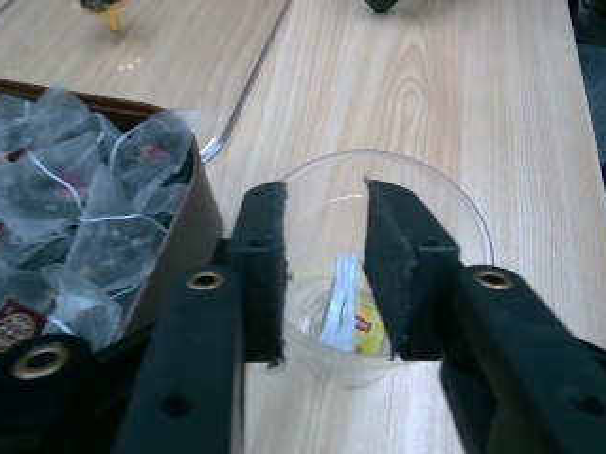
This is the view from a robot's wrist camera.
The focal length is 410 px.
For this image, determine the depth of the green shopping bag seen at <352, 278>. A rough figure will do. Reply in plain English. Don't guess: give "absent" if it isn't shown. absent
Find a tea bag. Give the pixel, then the depth in metres. Don't guess: give "absent" if it isn't shown. <368, 331>, 0.20 m
